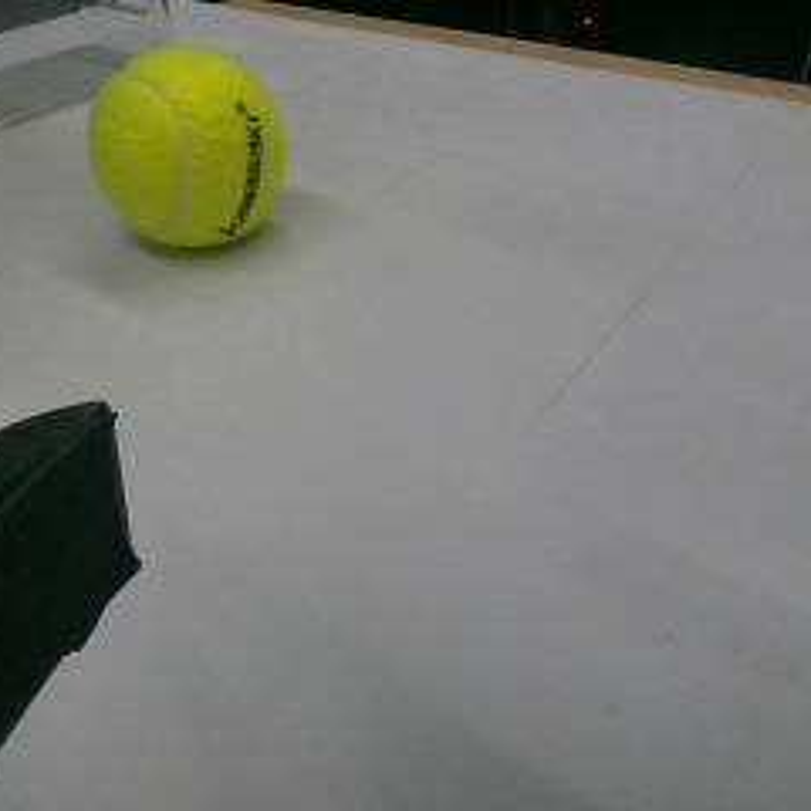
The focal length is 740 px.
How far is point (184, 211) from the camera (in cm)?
23.8
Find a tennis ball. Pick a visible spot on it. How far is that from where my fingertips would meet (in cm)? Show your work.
Where the fingertips would meet: pixel (478, 461), depth ≈ 11.2 cm
Tennis ball: pixel (187, 126), depth ≈ 22.5 cm
Ahead = object depth - fingertip depth = 22.5 - 11.2 = 11.3 cm
Right of the fingertips ≈ -8.0 cm
Down from the fingertips ≈ -9.5 cm
Straight-line distance = √(ahead² + right² + down²) = √(11.3² + (-8.0)² + (-9.5)²) = 16.8 cm
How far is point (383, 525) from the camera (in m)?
0.168
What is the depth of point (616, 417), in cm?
19.4
